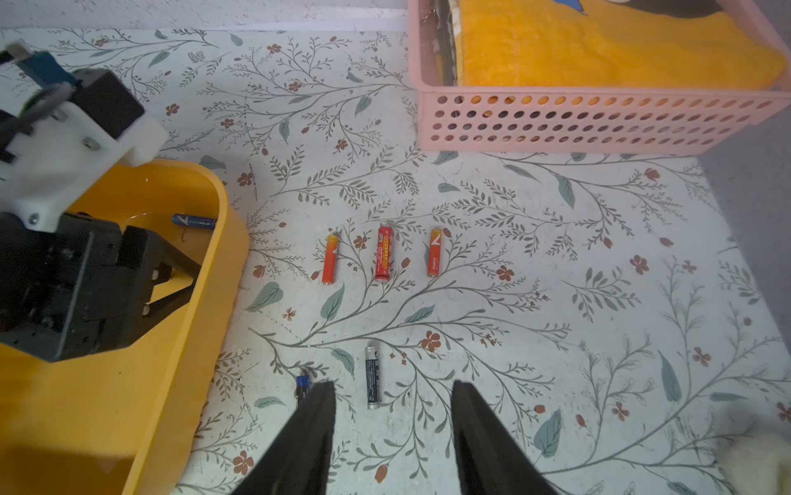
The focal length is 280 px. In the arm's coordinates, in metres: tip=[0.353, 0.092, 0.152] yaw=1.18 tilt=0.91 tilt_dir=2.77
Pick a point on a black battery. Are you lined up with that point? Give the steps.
Black battery: at (373, 377)
Spot straight below the gripper: (396, 390)
Error right in the image ~ -0.018 m
Error up in the image ~ 0.009 m
Image right, in the arm's axes = (cos(yaw), sin(yaw)) = (cos(1.18), sin(1.18)) = (0.381, 0.925)
Image up, in the arm's axes = (-sin(yaw), cos(yaw)) = (-0.925, 0.381)
Move = error right * image right + error up * image up = -0.018 * (0.381, 0.925) + 0.009 * (-0.925, 0.381) = (-0.015, -0.013) m
New position = tip + move = (0.353, 0.092) + (-0.015, -0.013) = (0.338, 0.079) m
Length of the move = sqrt((-0.015)**2 + (-0.013)**2) = 0.01985 m
Lined up (within 0.02 m)? 0.01985 < 0.02, so yes
